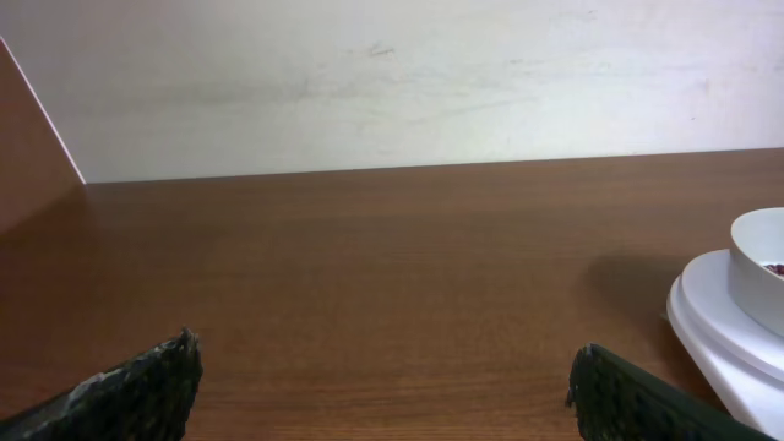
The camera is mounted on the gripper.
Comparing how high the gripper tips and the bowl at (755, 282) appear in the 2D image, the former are lower.
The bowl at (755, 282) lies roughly 27 centimeters from the fingertips.
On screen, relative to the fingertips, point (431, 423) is lower.
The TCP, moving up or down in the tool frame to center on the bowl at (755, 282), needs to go 7 centimeters down.
